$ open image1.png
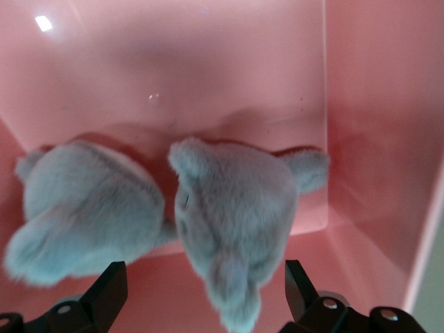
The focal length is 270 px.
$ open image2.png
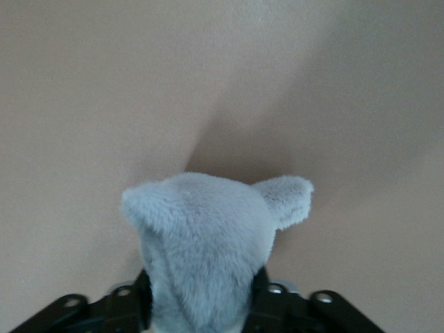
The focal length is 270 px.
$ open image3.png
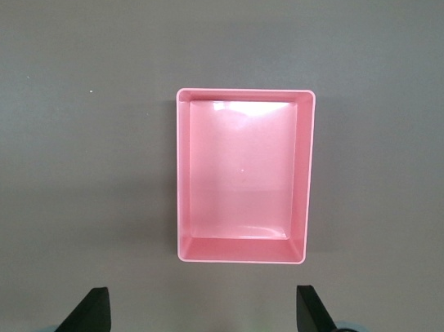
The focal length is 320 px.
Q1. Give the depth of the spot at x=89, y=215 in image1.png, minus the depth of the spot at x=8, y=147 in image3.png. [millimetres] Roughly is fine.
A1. -534 mm.

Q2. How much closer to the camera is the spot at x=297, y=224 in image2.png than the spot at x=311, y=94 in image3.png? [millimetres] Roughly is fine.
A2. 365 mm.

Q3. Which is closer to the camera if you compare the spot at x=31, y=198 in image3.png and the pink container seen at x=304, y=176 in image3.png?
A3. The pink container seen at x=304, y=176 in image3.png.

